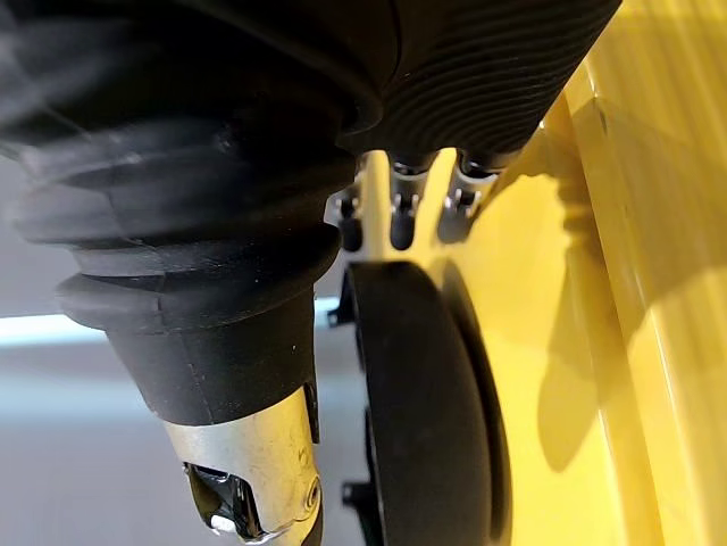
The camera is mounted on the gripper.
Can you tell me which is farther away, the spot at pixel x=453, y=234 or the spot at pixel x=273, y=278?
a. the spot at pixel x=453, y=234
b. the spot at pixel x=273, y=278
a
Distance from camera: which is greater, the spot at pixel x=692, y=446 or the spot at pixel x=408, y=369?
a. the spot at pixel x=408, y=369
b. the spot at pixel x=692, y=446
a
Would the spot at pixel x=290, y=489 be more than 2 inches from the camera in this shot?
a. Yes
b. No
a
Tell me how far into the scene the spot at pixel x=409, y=356 sits, measured from the camera.
a. 12.4 inches
b. 22.6 inches
c. 6.8 inches
c
